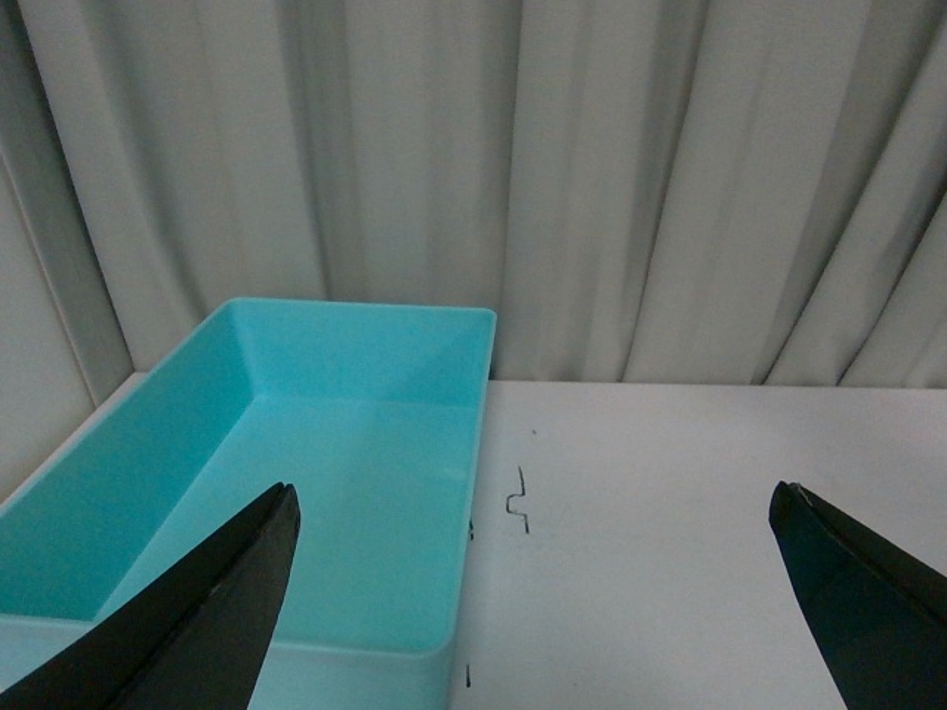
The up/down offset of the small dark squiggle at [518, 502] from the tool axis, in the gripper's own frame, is 9.8 inches down.
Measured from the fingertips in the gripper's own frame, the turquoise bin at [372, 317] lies 3.7 inches left, 5.9 inches down and 15.0 inches forward.
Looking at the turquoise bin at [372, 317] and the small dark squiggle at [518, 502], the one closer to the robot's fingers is the small dark squiggle.
